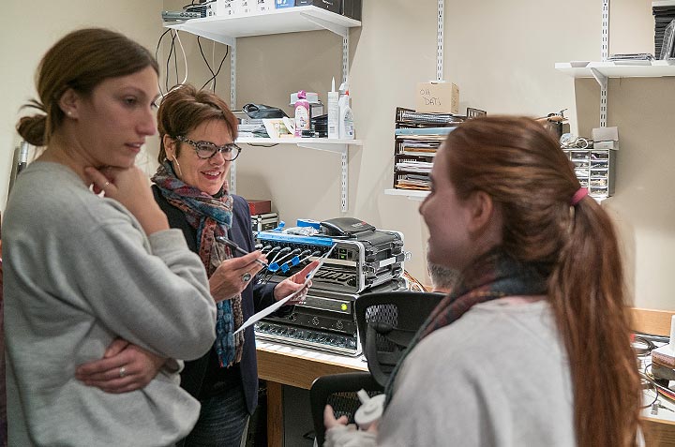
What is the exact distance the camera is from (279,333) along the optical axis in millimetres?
2467

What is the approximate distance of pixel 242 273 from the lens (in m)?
1.65

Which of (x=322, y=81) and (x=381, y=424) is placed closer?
(x=381, y=424)

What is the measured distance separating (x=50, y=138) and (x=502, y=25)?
2.19 metres

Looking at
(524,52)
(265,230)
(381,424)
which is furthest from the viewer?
(265,230)

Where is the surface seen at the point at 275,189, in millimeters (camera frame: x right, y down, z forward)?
(-329, -178, 3352)

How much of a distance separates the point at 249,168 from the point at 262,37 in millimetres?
689

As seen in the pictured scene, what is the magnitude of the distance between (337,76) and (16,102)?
151cm

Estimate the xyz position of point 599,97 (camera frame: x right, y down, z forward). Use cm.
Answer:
(107, -51, 259)

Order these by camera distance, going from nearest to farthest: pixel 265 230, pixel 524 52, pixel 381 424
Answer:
pixel 381 424 → pixel 524 52 → pixel 265 230

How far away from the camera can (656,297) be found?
254 cm

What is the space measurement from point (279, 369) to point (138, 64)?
151 cm

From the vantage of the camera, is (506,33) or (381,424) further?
(506,33)

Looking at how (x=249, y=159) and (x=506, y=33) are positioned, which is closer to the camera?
(x=506, y=33)

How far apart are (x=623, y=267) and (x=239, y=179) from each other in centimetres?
269

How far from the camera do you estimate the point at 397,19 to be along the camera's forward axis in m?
2.98

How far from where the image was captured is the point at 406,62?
297 cm

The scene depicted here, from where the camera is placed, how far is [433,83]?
2709mm

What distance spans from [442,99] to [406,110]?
6.1 inches

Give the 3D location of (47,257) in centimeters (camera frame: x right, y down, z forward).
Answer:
(-45, 5, 98)

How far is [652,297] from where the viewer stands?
8.34 feet

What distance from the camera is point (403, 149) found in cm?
271

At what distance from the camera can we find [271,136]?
9.77 feet
